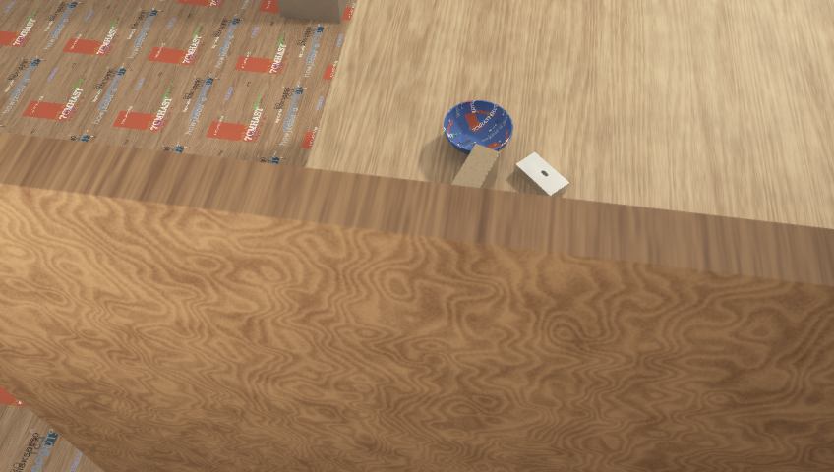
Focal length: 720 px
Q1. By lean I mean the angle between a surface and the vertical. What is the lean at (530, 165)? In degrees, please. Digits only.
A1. 90

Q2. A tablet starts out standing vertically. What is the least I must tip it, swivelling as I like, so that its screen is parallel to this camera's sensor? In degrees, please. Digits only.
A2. 56

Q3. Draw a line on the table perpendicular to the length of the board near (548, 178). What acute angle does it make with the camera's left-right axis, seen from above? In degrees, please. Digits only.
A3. 38

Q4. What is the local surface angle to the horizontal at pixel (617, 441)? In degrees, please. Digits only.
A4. 90

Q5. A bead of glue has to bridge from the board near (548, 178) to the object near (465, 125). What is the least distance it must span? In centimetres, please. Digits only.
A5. 2.6

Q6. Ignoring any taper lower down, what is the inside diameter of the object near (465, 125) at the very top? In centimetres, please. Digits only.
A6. 8.6

